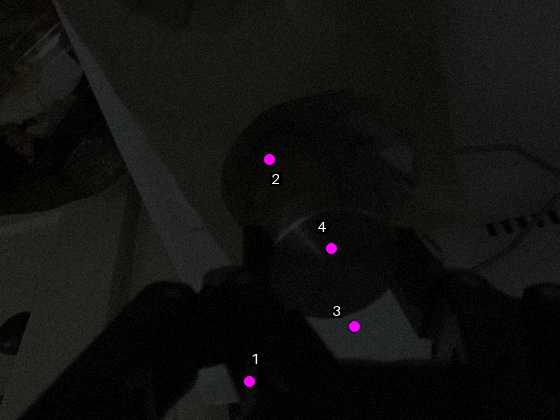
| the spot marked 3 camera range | 33 centimetres |
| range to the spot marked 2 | 20 centimetres |
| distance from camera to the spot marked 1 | 11 centimetres |
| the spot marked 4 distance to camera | 15 centimetres |
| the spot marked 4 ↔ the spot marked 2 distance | 6 centimetres |
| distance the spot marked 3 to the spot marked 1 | 24 centimetres |
